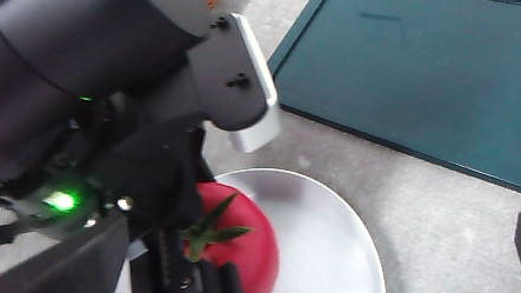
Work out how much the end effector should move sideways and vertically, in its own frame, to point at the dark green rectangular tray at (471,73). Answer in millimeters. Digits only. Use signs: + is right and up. [+110, -49]
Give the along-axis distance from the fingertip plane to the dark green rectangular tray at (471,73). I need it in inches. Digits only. 10
